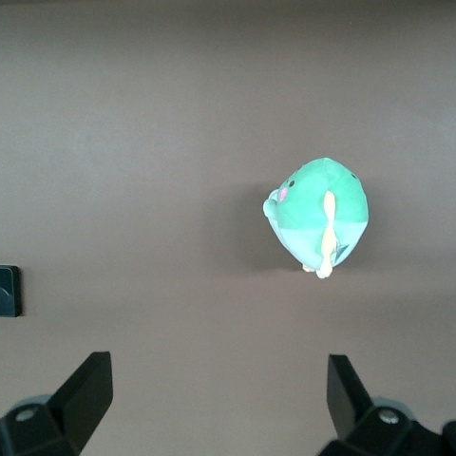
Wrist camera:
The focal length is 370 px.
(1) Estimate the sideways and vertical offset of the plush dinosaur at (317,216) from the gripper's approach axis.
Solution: Right: 0.09 m, then up: 0.05 m
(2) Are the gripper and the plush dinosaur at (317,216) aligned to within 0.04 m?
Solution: No
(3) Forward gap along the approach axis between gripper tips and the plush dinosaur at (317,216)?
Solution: 0.23 m
